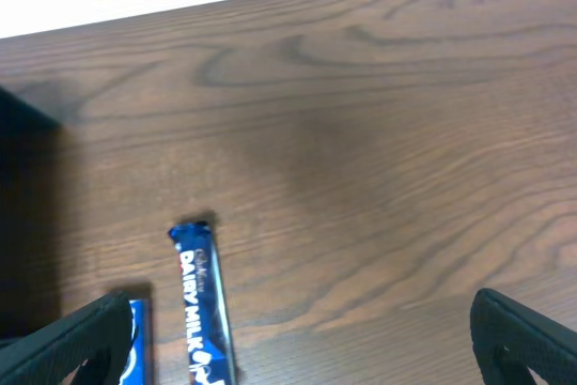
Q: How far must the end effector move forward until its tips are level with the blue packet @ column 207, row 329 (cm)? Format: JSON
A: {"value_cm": 12.1}
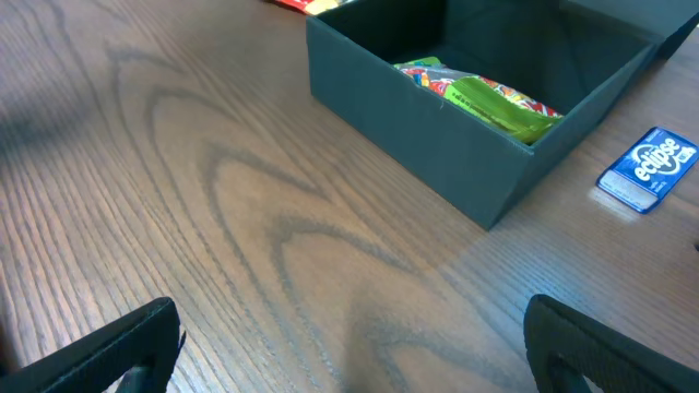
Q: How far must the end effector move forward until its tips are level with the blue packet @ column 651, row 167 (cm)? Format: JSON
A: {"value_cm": 17.6}
